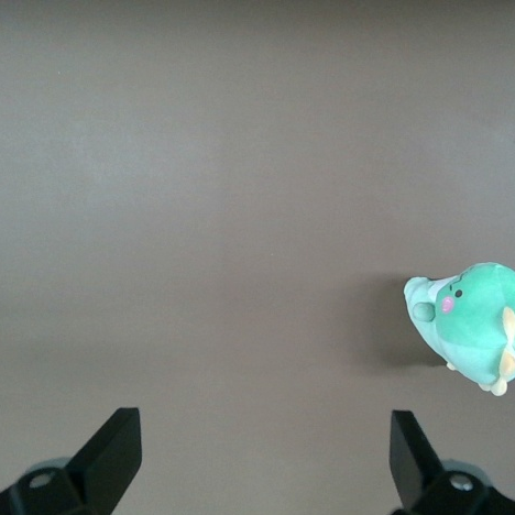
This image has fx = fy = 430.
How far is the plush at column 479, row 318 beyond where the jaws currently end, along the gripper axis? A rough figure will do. 24cm
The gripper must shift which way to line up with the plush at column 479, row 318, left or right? Right
